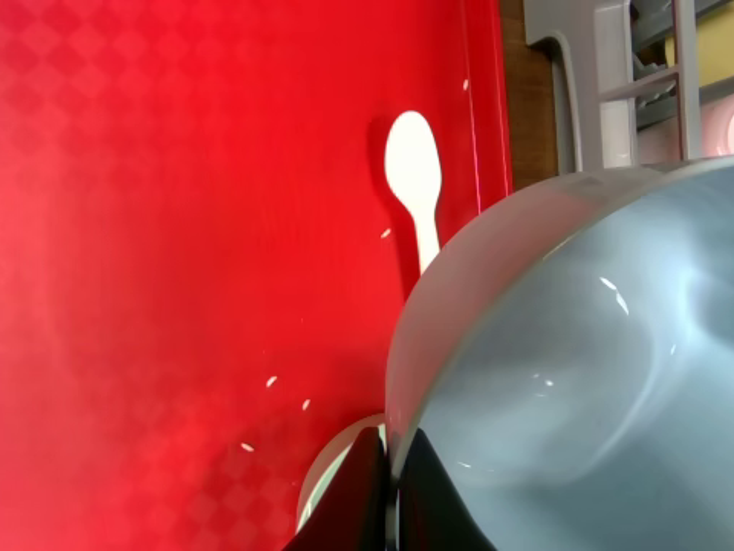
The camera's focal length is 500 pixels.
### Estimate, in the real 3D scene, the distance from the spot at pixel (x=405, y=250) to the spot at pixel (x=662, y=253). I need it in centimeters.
16.2 cm.

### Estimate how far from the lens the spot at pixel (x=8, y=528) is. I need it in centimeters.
21.9 cm.

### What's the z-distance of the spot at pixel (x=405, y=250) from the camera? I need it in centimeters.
27.8 cm.

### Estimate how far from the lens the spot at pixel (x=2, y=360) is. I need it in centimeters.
21.8 cm.

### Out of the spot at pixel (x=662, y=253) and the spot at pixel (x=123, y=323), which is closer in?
The spot at pixel (x=662, y=253).

